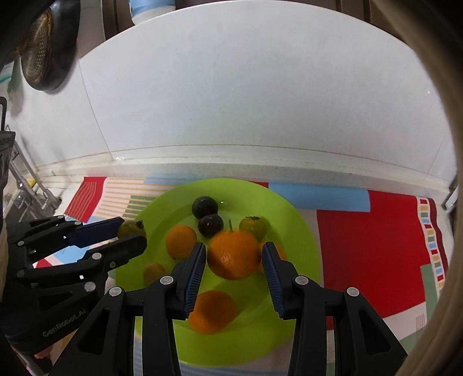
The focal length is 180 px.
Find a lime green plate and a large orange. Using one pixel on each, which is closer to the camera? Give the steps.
Lime green plate: pixel (301, 231), depth ≈ 18.0 cm
Large orange: pixel (233, 254), depth ≈ 10.7 cm
Comparison: 10.7 < 18.0
Closer to the camera: large orange
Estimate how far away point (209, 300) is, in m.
0.119
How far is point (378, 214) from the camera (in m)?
0.195
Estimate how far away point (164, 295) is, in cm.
6.4
